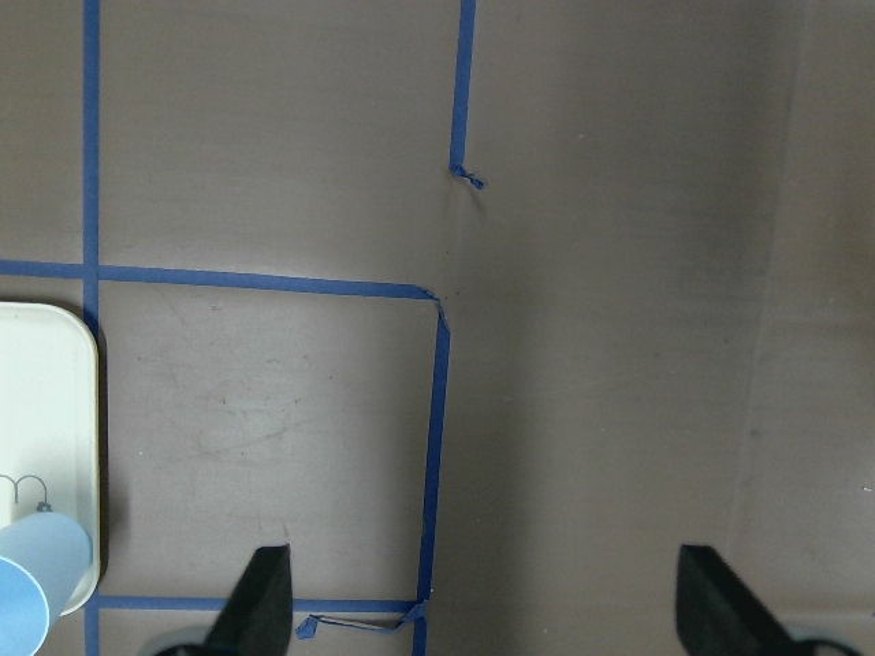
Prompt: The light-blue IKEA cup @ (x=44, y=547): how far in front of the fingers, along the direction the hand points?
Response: approx. 22.5 centimeters

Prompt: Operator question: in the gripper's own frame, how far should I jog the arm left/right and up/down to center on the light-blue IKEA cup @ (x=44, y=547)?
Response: left: 26.4 centimeters and down: 10.6 centimeters

